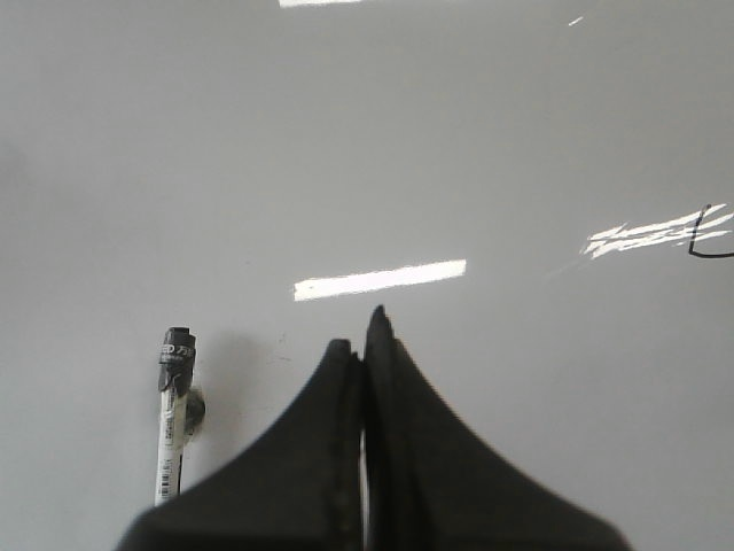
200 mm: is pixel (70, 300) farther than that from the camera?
Yep
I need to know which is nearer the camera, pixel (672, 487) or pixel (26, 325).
Pixel (26, 325)
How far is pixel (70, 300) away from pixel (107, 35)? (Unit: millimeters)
195 mm
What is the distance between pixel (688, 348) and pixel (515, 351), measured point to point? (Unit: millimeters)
145 mm
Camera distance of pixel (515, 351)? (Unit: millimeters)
431 mm
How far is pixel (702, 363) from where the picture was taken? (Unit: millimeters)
453 mm
